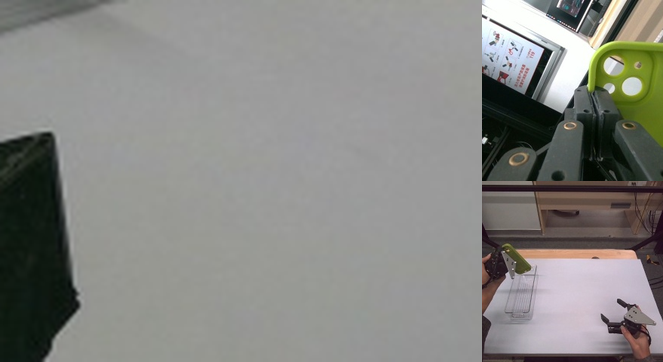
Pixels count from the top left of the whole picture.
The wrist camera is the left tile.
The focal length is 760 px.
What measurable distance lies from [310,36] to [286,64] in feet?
0.128

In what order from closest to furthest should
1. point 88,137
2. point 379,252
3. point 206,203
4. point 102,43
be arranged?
point 379,252 < point 206,203 < point 88,137 < point 102,43

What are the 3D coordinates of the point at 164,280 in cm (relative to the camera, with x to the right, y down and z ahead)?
(-2.3, 3.1, 24.8)

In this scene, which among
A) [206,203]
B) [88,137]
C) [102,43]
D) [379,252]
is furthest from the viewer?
[102,43]

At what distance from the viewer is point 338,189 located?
0.287 meters

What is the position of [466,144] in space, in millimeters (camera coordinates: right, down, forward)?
(96, -15, 312)

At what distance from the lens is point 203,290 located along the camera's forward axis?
244 mm

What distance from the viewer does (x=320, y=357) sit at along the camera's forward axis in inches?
8.63

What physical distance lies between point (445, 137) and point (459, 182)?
3.4cm

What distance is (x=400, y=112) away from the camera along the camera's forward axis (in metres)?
0.335

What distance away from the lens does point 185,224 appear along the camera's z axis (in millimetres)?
272

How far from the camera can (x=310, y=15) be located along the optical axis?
43.1 centimetres

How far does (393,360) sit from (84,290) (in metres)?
0.097

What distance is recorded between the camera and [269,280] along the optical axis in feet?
0.809

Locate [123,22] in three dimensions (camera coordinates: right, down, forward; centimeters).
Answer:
(-6.3, -8.7, 42.2)

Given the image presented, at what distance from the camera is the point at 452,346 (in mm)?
220

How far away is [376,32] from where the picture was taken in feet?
1.342

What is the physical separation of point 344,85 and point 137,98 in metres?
0.097

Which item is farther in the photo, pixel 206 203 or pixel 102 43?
pixel 102 43

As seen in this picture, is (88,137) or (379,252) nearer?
(379,252)

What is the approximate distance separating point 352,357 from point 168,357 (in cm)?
5.2

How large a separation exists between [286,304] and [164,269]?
0.042m
